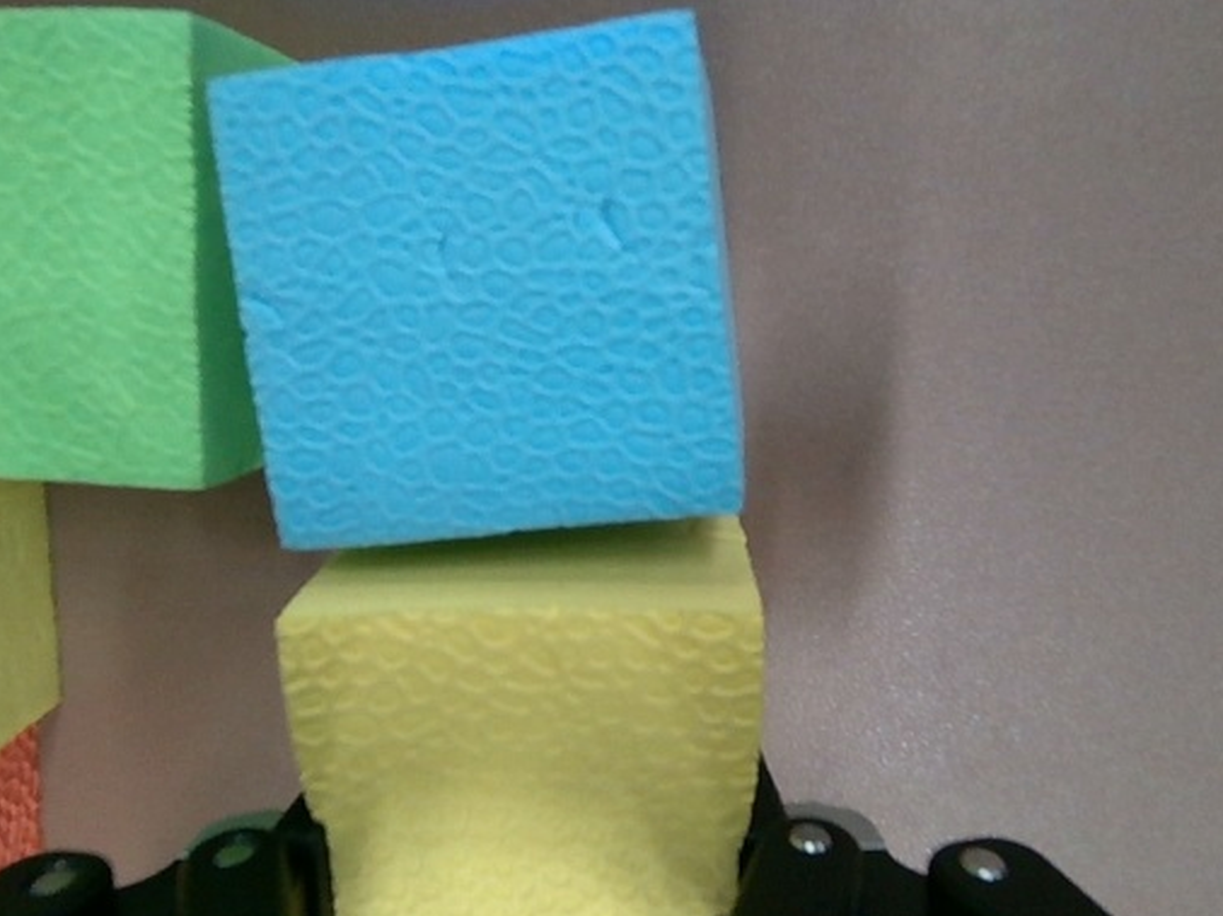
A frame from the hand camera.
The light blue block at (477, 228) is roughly 2.3 inches across.
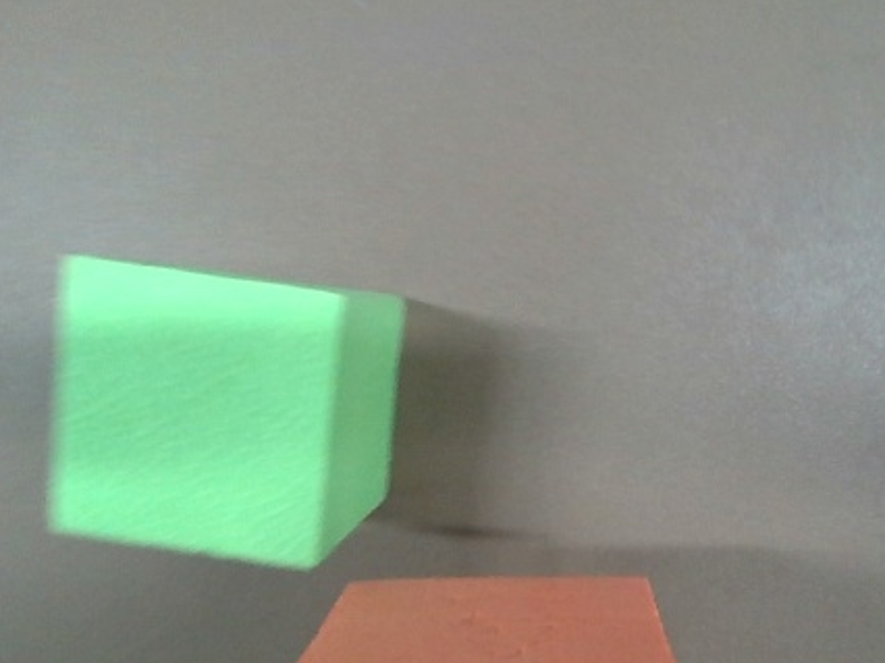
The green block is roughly 3.2 inches across.
